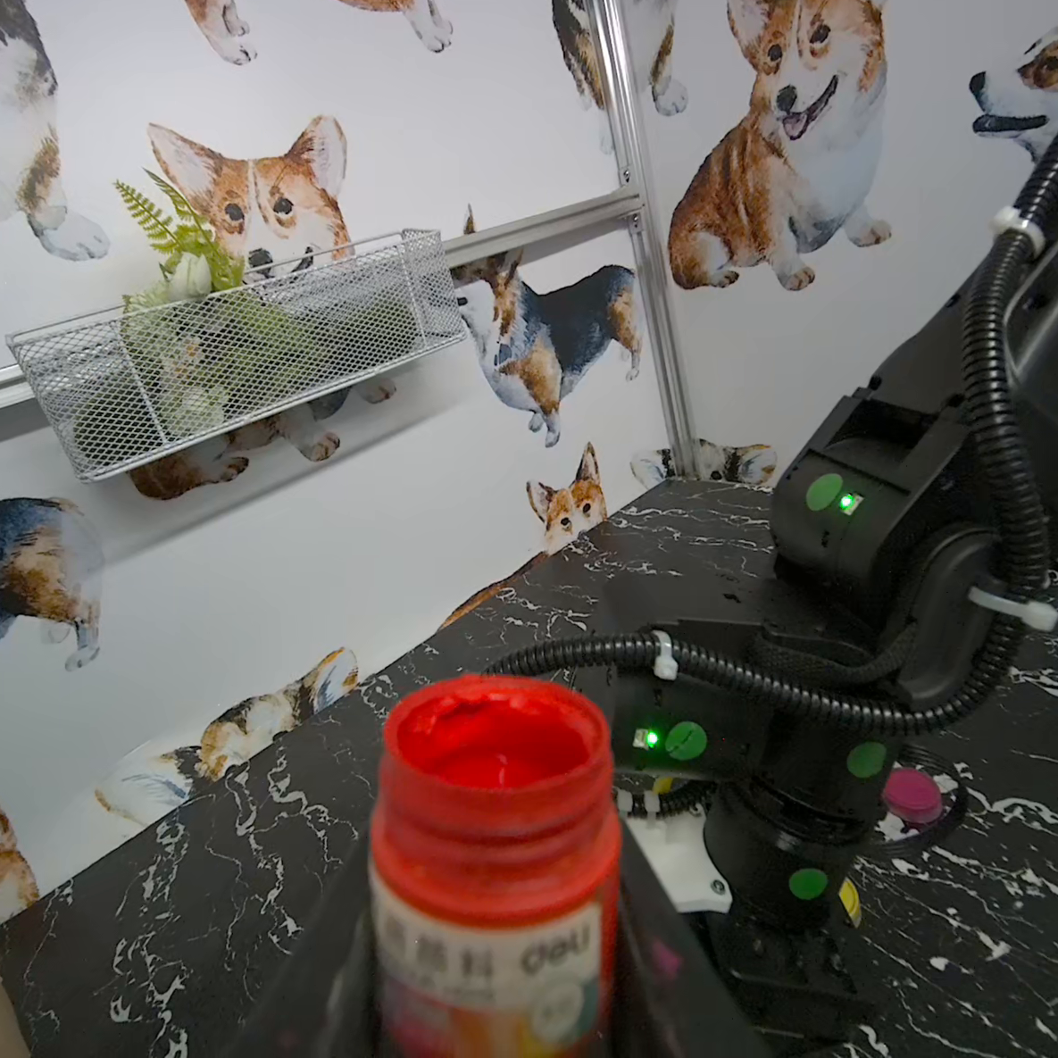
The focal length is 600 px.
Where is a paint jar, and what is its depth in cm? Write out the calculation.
Pixel: (461, 929)
Edge pixels: (370, 867), (618, 867)
Size in the image = 618 − 370 = 248 px
Real size ≈ 2.9 cm
Distance from the camera = focal length × real size / size in the image = 600 × 2.9 / 248 = 7.0 cm
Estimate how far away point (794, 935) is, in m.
0.239
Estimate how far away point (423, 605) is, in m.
0.811
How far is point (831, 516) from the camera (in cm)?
21.4
